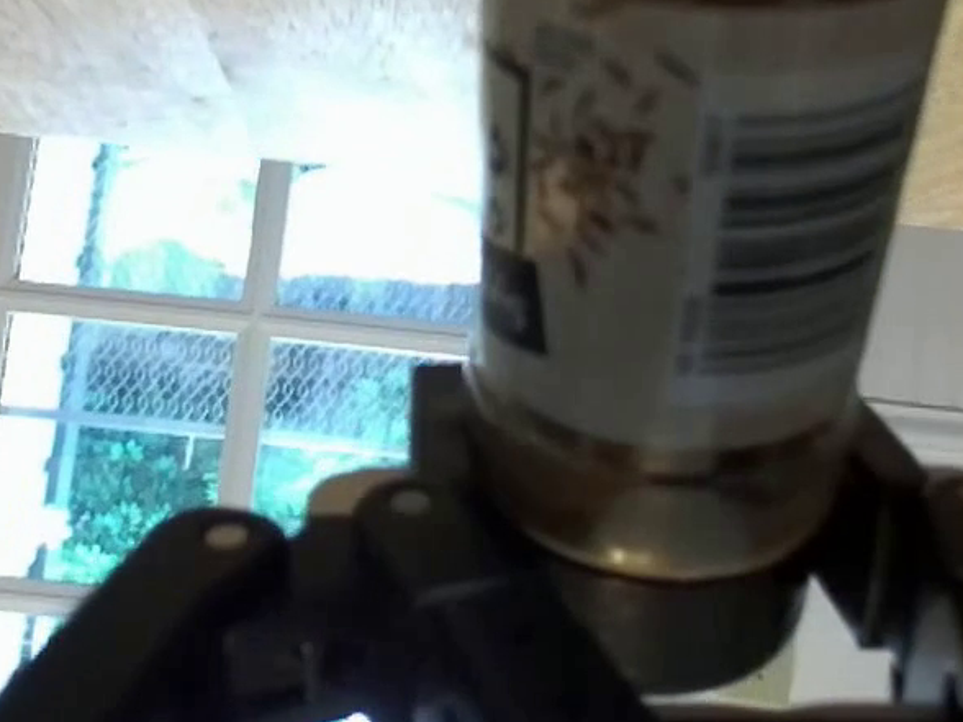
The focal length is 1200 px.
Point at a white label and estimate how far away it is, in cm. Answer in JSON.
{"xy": [700, 130], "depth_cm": 10.0}
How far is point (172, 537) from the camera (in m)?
0.117
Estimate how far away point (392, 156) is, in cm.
41.0
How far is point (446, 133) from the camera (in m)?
0.374
